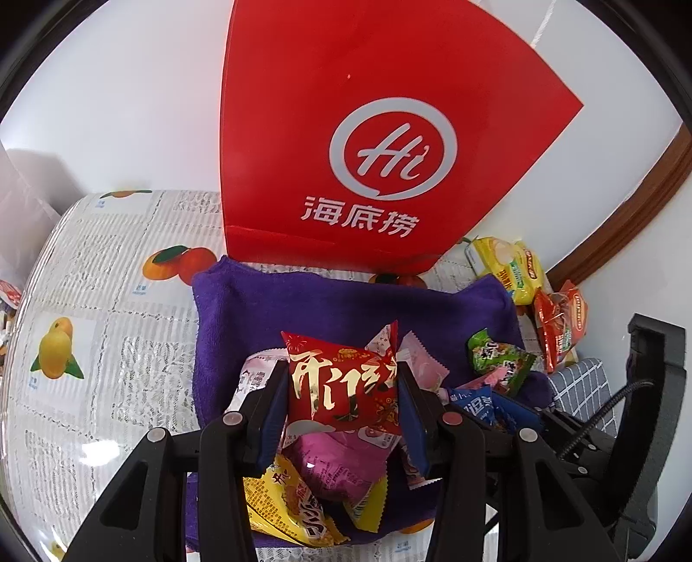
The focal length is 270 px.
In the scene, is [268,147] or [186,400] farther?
[186,400]

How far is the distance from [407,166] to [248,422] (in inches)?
6.67

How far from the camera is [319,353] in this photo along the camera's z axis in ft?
0.370

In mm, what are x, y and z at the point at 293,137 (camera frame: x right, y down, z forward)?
(-29, -98, 135)

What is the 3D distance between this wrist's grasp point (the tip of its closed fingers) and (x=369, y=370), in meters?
0.026

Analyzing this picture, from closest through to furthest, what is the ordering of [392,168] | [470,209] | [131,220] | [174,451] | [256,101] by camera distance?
[174,451]
[256,101]
[392,168]
[470,209]
[131,220]

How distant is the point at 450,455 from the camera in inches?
2.48

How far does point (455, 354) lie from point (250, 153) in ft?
0.874

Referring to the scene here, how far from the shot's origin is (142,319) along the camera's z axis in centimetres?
19.1

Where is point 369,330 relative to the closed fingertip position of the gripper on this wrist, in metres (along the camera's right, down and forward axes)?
(0.026, -0.007, 0.115)

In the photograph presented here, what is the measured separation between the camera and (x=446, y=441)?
70mm

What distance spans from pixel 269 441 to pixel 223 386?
105mm

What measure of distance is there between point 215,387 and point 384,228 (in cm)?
18.1

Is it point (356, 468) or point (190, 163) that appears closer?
point (356, 468)

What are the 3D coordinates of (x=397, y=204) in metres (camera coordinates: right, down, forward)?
(0.043, -0.074, 0.192)

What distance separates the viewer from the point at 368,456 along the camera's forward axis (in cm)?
13.6

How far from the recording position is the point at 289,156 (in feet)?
0.486

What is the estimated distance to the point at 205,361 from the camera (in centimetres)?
16.4

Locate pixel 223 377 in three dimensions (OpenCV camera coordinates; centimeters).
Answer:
(-8.1, 5.3, 16.6)

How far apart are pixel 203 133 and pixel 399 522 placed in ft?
1.323

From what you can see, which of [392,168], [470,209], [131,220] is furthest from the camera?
[131,220]

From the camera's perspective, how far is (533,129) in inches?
4.59

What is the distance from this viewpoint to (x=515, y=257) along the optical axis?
1.062ft

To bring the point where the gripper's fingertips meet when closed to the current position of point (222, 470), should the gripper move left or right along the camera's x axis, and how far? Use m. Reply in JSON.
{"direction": "left", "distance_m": 0.030}

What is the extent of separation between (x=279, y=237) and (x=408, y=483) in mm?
243

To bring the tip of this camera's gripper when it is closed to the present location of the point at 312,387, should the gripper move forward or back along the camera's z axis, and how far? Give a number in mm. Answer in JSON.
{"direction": "back", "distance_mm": 25}
